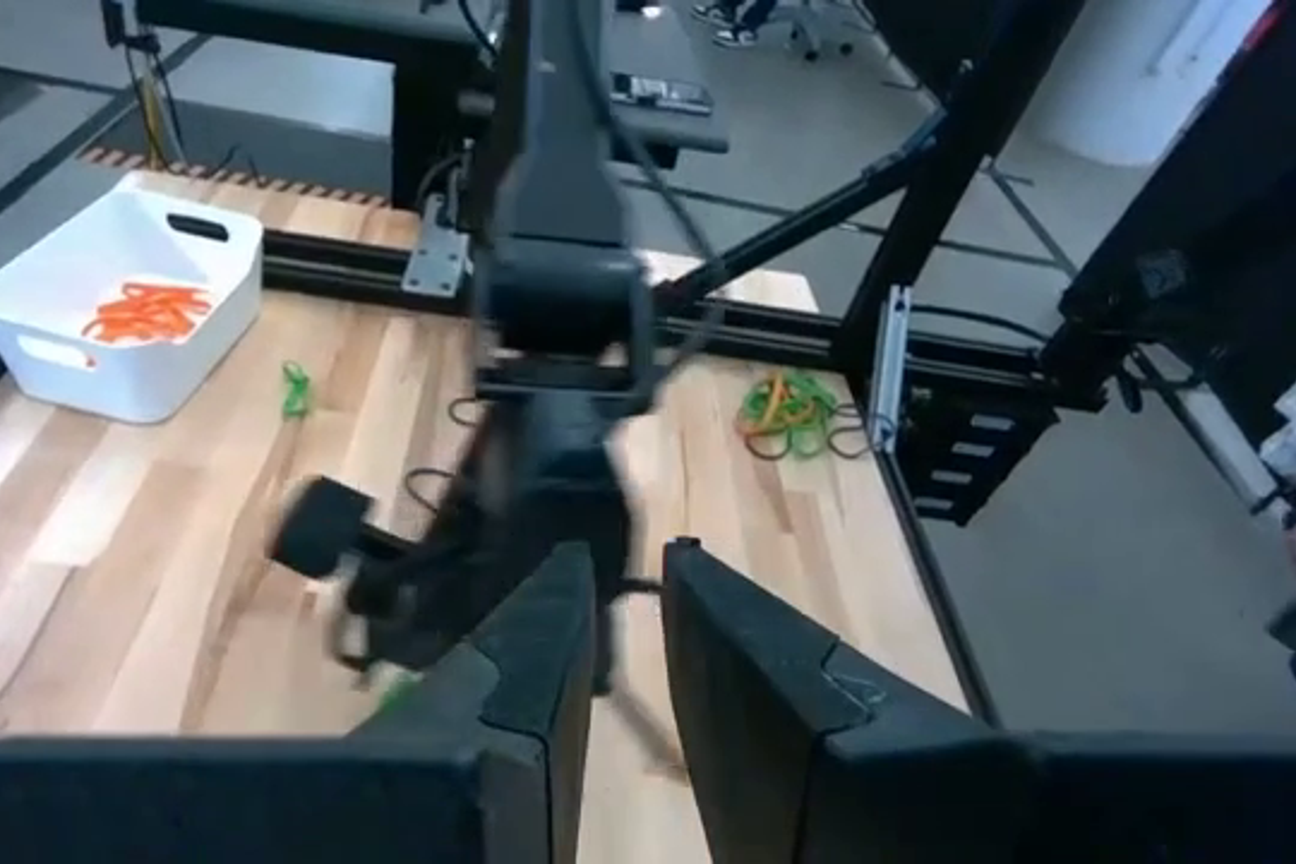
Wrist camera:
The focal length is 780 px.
**Would the white basket make it through a 9 centimetres-wide passage?**
No.

